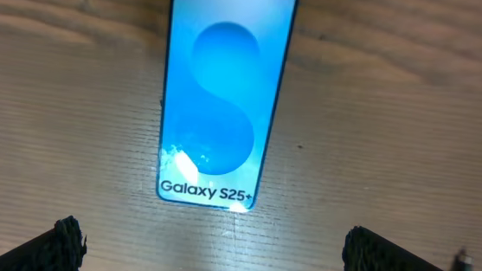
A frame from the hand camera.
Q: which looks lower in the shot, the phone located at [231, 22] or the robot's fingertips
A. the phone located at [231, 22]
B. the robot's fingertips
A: B. the robot's fingertips
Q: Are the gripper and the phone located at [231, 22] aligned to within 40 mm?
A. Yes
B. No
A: B. No
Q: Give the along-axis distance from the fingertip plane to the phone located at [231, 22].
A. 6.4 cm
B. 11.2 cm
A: B. 11.2 cm
